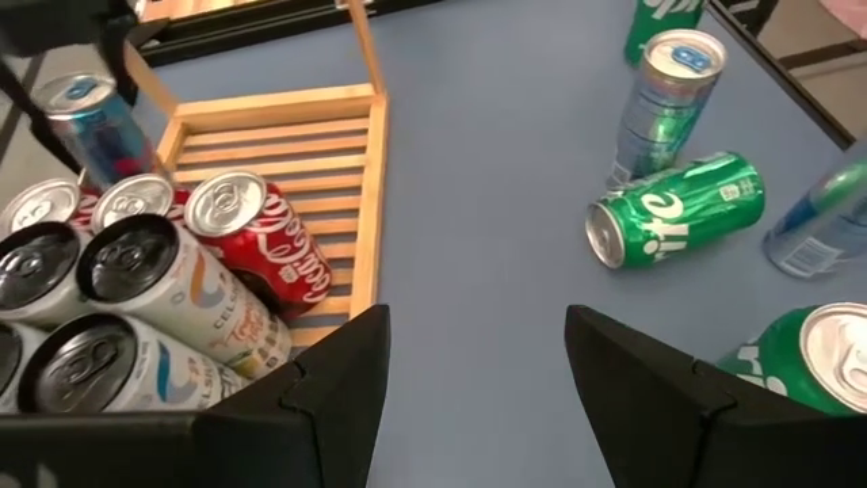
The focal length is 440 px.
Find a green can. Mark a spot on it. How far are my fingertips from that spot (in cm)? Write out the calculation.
Where the fingertips would meet: at (478, 325), depth ≈ 11.0 cm
Green can: at (682, 208), depth ≈ 32.0 cm
Ahead = object depth - fingertip depth = 32.0 - 11.0 = 21.0 cm
Right of the fingertips ≈ 17.0 cm
Down from the fingertips ≈ -4.9 cm
Total distance = √(ahead² + right² + down²) = √(21.0² + 17.0² + (-4.9)²) = 27.5 cm
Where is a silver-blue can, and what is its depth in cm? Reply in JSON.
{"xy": [682, 65], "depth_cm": 29.4}
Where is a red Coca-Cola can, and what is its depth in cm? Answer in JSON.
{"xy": [245, 224], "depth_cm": 28.0}
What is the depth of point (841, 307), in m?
0.210
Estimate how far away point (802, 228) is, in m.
0.317
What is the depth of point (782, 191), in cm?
39.2
